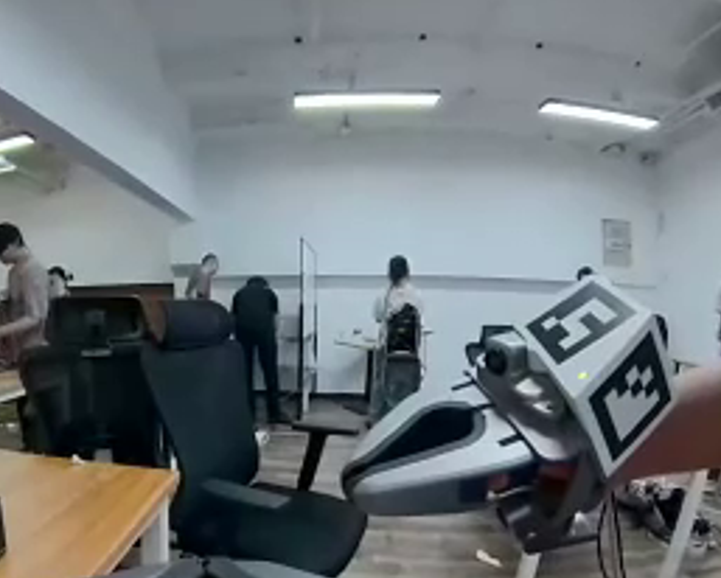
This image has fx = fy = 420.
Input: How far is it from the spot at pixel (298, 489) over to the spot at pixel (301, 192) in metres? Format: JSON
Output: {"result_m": 3.76}
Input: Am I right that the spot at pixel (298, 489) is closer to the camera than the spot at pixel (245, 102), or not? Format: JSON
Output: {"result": true}
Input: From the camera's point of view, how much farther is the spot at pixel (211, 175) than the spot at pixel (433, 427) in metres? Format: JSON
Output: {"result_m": 4.22}
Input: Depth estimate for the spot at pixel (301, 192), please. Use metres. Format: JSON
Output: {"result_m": 4.71}
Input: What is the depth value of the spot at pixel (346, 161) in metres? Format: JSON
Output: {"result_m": 4.85}
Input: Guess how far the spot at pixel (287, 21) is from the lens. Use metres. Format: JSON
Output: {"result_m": 3.30}
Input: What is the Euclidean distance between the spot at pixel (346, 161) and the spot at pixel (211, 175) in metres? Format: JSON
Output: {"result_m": 1.50}
